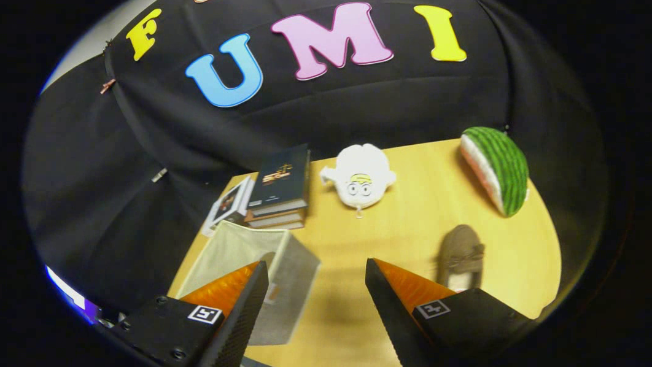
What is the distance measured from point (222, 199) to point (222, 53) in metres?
0.681

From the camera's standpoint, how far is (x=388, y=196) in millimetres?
547

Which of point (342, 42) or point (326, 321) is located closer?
point (326, 321)

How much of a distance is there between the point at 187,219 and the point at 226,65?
1.014m

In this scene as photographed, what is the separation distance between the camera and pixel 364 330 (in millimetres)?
281

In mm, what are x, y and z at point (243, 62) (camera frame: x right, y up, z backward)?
(-308, 531, -589)

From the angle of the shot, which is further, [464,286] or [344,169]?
[344,169]

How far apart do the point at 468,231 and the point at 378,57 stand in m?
0.668

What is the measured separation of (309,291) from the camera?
386 millimetres

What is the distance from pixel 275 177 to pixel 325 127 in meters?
0.349

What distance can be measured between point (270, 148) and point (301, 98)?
307mm

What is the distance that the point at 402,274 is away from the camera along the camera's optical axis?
112mm

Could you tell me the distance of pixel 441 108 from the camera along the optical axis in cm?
66.7

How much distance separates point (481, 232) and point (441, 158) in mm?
323

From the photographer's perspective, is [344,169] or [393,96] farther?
[393,96]

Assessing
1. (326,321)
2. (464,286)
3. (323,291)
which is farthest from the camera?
(323,291)

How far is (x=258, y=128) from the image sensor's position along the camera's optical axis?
806mm

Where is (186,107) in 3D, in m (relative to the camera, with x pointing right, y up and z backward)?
(-0.650, 0.417, -0.719)

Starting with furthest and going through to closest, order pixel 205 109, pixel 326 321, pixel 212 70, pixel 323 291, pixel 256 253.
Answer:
pixel 205 109 → pixel 212 70 → pixel 256 253 → pixel 323 291 → pixel 326 321

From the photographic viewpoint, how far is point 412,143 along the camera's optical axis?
796 millimetres

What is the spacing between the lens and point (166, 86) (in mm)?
622

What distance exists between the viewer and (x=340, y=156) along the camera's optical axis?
0.572 metres

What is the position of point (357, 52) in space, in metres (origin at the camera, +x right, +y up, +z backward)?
(0.117, 0.522, -0.554)
